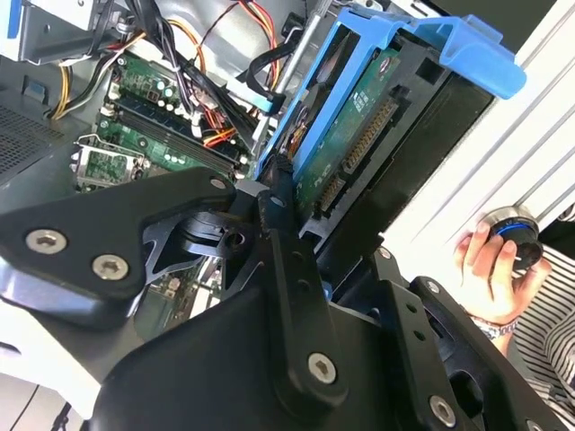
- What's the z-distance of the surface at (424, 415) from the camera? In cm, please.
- 6.3 cm.
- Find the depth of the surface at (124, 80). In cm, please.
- Roughly 35.7 cm.
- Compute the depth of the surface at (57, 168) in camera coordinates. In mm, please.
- 352 mm, roughly.
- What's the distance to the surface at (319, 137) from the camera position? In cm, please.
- Close to 13.5 cm.
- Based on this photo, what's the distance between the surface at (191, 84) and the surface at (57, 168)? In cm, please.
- Around 16.6 cm, point to point.
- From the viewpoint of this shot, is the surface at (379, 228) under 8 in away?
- yes
